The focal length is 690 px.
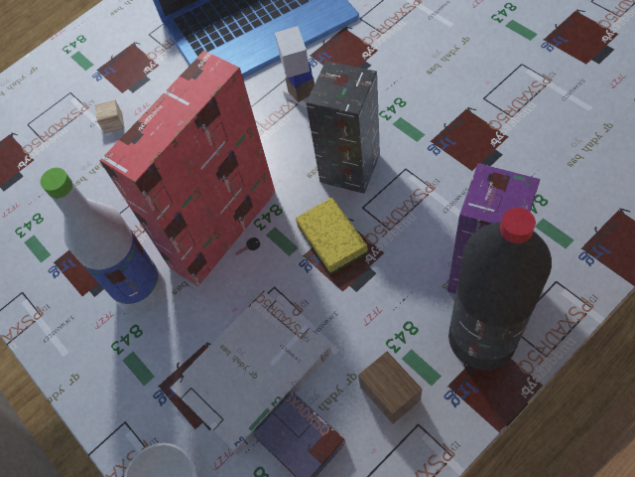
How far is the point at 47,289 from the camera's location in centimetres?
102.6

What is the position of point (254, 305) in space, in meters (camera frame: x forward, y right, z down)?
(0.952, -0.087, 0.093)

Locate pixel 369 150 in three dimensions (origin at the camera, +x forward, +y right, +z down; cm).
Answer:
(100.0, 7.5, -12.7)

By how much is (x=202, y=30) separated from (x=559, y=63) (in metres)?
0.611

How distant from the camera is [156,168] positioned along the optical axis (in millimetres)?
777

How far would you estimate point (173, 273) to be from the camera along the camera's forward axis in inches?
40.05

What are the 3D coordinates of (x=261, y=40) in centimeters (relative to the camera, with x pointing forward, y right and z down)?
(120.7, -9.9, -34.7)

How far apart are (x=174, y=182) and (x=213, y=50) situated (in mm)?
469

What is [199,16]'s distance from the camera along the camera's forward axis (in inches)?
49.21

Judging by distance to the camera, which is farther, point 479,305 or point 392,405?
point 392,405

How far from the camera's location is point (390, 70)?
1160mm

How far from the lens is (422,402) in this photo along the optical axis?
892mm

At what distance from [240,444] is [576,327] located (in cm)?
46.3

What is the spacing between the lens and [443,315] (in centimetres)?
94.6

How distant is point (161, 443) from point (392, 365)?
0.308m

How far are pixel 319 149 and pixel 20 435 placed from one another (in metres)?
1.149

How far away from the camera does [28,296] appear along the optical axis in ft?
3.356

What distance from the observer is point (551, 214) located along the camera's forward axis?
3.289ft

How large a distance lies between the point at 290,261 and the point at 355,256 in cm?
9.7
